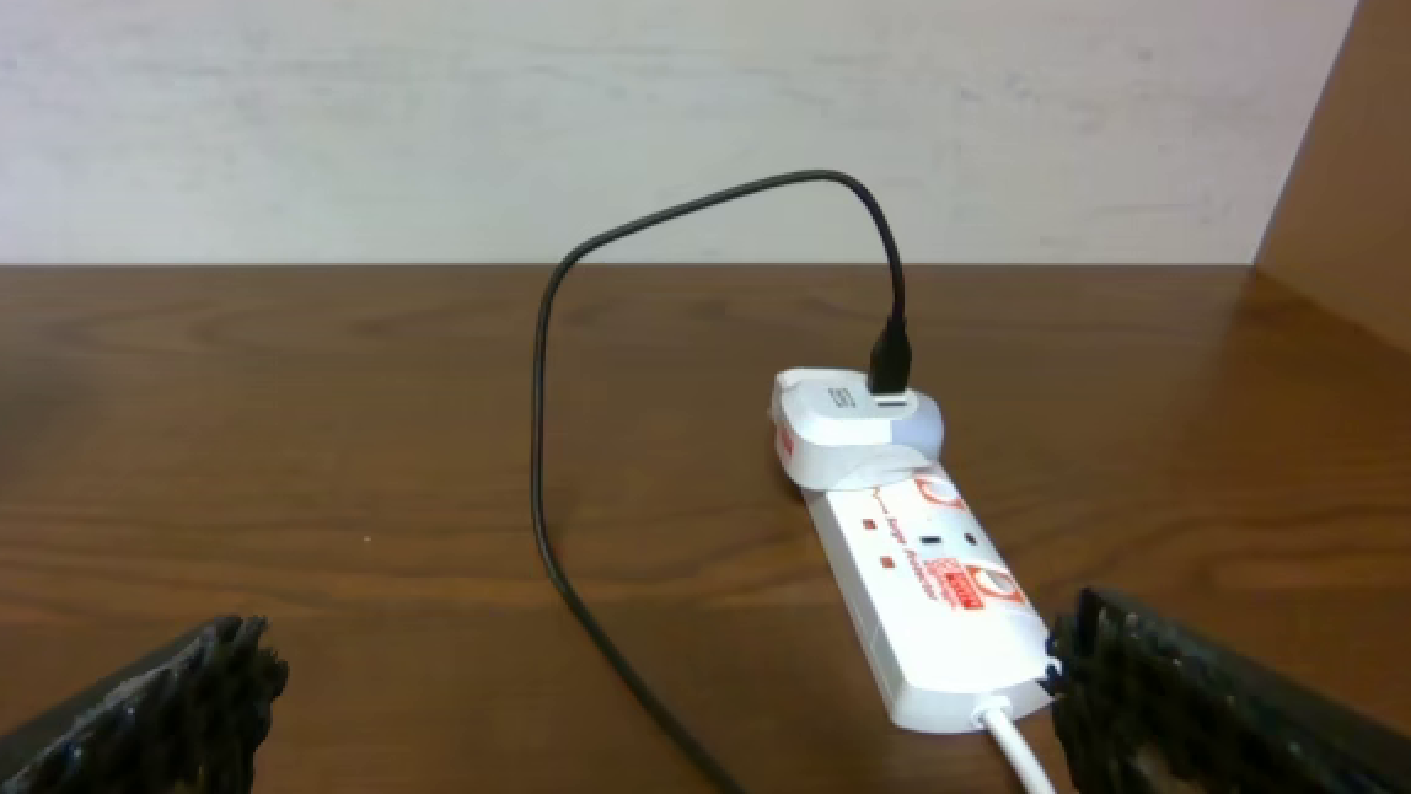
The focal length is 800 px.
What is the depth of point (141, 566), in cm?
33.1
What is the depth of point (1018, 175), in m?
0.604
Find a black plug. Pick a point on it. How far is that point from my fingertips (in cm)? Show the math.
Where the fingertips would meet: at (637, 679), depth ≈ 9.5 cm
Black plug: at (888, 352), depth ≈ 34.4 cm
Ahead = object depth − fingertip depth = 34.4 − 9.5 = 24.9 cm
Right of the fingertips ≈ 10.8 cm
Down from the fingertips ≈ -4.9 cm
Distance = √(ahead² + right² + down²) = √(24.9² + 10.8² + (-4.9)²) = 27.6 cm
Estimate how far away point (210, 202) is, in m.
0.567
